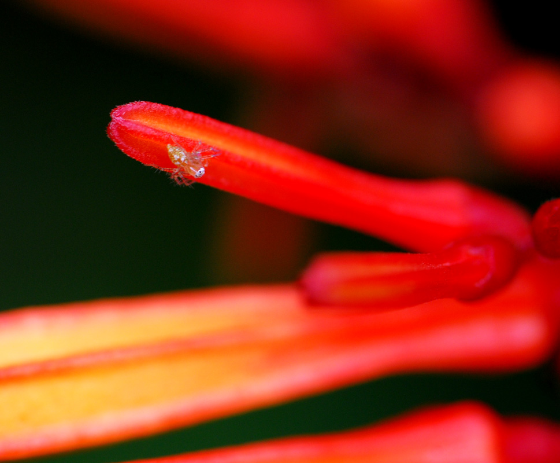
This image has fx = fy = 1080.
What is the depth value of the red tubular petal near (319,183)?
Approx. 4.8cm
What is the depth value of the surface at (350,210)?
Approx. 4.9cm
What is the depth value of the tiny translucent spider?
Approx. 4.4cm
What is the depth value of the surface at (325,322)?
Approx. 5.5cm
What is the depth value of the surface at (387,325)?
Approx. 5.5cm
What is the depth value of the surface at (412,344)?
Approx. 5.5cm
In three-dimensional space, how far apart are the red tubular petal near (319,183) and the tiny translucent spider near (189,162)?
Approx. 0.7cm
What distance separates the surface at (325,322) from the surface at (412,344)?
Approx. 0.5cm
